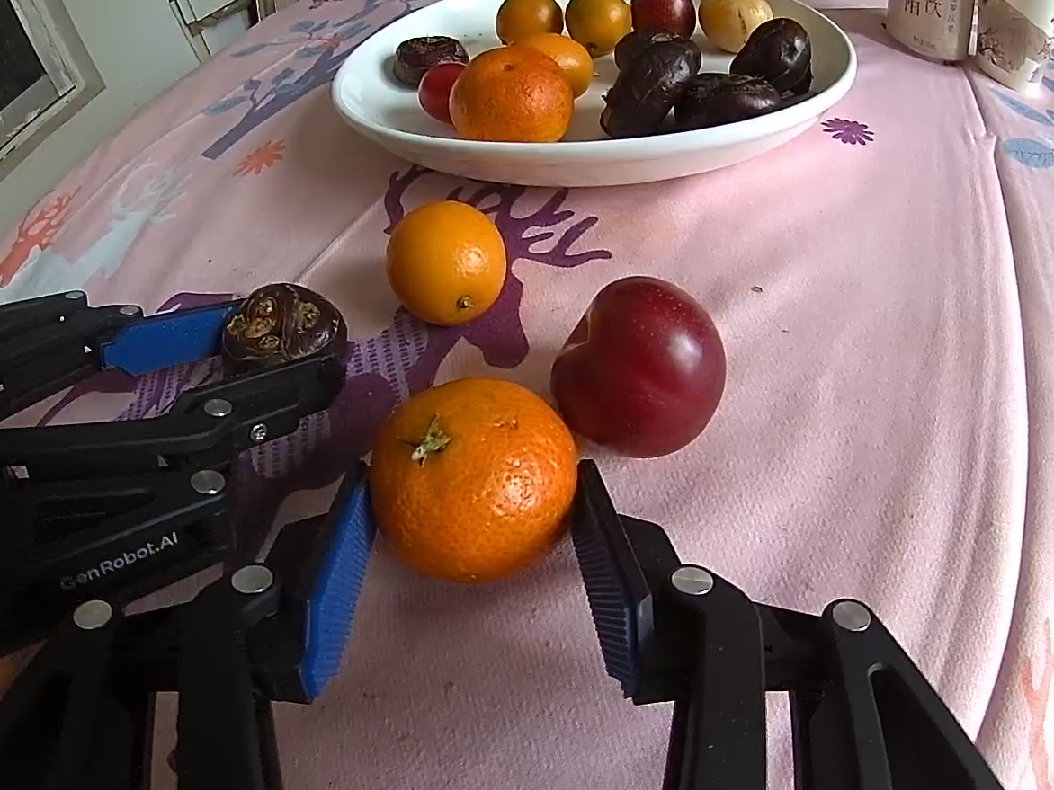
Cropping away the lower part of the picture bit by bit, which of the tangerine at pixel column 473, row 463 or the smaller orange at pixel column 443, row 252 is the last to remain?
The smaller orange.
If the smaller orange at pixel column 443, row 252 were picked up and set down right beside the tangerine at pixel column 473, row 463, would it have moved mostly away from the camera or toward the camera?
Toward the camera.
